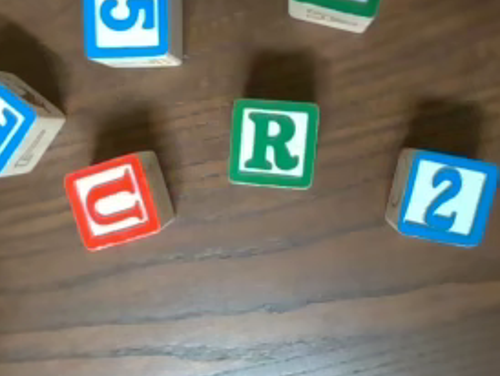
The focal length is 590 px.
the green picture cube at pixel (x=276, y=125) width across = 2.9 cm.
